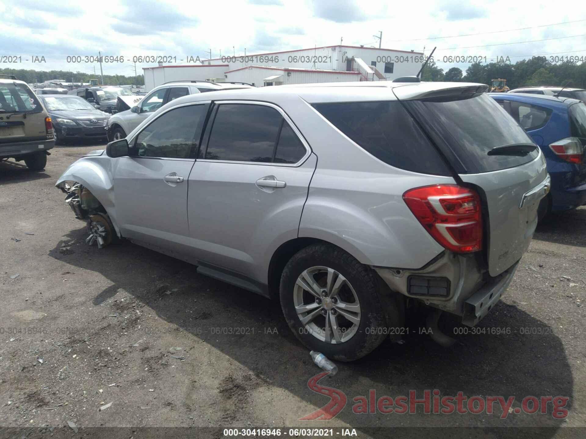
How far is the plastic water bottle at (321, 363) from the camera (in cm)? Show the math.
Edge pixels: (309, 352), (336, 373)
Physical span: about 23.6 cm
Span in the image = sqrt((336 - 309)^2 + (373 - 352)^2) = 34 px
Focal length: about 440 px
Depth = focal length * physical span / span in the image = 440 * 23.6 / 34 = 305.4 cm
